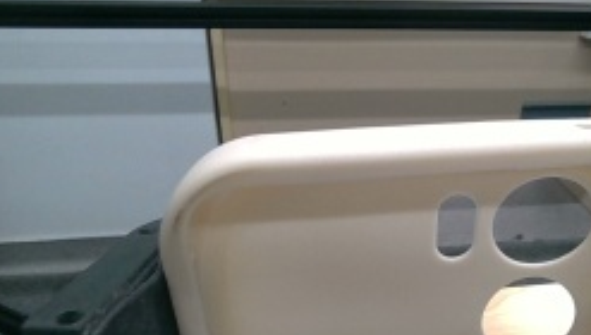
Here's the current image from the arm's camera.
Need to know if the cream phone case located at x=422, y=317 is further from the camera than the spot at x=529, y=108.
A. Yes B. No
B.

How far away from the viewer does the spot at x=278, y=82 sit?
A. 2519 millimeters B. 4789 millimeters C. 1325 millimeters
C.

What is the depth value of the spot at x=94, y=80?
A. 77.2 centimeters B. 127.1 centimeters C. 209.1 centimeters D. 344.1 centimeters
B.

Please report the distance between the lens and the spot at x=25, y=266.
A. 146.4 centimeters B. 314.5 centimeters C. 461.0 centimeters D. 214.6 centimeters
A.

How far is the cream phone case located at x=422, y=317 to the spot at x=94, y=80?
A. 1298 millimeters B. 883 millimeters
A.

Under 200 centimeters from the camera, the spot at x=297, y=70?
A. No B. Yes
B.

